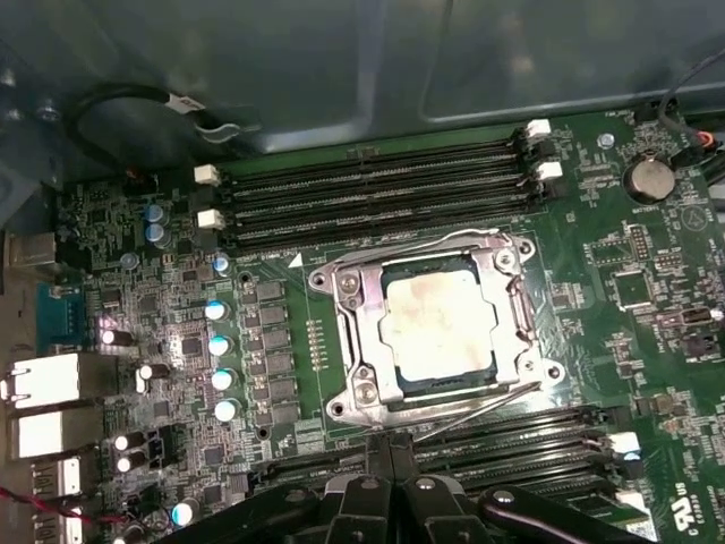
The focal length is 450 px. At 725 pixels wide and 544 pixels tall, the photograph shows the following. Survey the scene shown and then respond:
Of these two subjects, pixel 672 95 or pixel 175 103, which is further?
pixel 672 95

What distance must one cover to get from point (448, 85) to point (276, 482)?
177mm

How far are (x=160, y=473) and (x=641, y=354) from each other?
214 mm

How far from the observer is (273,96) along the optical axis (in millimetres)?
177

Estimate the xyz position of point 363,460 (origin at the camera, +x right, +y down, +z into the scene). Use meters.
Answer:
(0.001, 0.075, 0.183)

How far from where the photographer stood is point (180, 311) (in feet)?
0.646

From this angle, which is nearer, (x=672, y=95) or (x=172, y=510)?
(x=172, y=510)

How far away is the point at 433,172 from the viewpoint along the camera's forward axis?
209 mm

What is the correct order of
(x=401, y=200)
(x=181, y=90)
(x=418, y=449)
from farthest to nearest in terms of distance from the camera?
(x=401, y=200)
(x=418, y=449)
(x=181, y=90)

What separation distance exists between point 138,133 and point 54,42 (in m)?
0.048

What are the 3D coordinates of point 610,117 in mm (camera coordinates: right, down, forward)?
(124, -80, 222)

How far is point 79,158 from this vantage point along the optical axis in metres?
0.183

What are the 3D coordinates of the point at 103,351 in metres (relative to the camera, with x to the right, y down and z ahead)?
(-0.110, 0.032, 0.191)

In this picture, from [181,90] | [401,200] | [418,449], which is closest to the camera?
[181,90]

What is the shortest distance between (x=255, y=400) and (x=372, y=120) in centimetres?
13.4

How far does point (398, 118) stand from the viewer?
8.04 inches

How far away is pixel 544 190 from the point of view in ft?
0.654

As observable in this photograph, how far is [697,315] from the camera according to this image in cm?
19.0

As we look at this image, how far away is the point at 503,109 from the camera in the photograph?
0.690 feet

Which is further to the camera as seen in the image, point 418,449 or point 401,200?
point 401,200

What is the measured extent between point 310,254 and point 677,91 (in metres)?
0.196

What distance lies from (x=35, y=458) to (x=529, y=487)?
0.188m

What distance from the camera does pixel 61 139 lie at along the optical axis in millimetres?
168
